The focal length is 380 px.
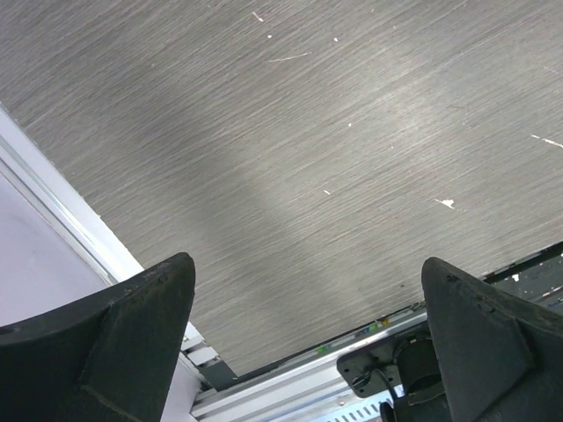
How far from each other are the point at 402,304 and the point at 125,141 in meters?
0.338

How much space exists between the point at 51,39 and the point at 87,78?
0.040 m

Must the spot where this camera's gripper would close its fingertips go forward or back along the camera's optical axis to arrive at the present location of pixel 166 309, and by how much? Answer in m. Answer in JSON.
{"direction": "back", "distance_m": 0.026}

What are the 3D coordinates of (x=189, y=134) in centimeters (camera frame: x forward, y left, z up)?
(36.5, 8.5, 7.1)

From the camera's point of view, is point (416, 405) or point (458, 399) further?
point (416, 405)

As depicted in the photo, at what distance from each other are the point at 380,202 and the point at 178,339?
0.282 metres

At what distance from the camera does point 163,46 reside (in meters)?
0.334

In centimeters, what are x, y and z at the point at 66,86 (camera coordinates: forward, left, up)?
(35.6, 19.2, 11.2)

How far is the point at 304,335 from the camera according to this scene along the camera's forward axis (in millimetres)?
455

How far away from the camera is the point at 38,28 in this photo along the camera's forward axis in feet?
1.110

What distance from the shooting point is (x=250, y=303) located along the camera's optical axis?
0.442 meters

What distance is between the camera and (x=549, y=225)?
0.369m

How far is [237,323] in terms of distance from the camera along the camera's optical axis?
0.456 m

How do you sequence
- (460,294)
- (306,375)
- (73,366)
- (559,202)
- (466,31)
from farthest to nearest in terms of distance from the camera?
(306,375) > (559,202) > (466,31) > (460,294) > (73,366)

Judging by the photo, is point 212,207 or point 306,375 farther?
point 306,375

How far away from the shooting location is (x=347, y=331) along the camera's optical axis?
0.449 m

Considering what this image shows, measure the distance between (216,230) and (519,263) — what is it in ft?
1.076

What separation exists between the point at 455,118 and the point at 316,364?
330mm

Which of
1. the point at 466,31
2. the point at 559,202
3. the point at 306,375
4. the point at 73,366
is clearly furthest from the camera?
the point at 306,375

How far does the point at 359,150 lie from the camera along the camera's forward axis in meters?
0.356

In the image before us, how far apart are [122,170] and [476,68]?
0.342 metres

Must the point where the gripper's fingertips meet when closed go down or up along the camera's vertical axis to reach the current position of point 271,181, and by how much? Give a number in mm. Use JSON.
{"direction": "up", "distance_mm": 48}

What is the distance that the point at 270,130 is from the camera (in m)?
0.356

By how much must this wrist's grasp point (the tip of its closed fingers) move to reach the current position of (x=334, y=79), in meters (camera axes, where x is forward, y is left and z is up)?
(0.183, -0.037, 0.134)

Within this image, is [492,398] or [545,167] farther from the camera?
[545,167]

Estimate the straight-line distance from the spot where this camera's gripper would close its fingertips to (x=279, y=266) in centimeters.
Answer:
27.2

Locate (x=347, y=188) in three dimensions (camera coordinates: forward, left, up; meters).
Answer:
(0.373, -0.066, 0.022)
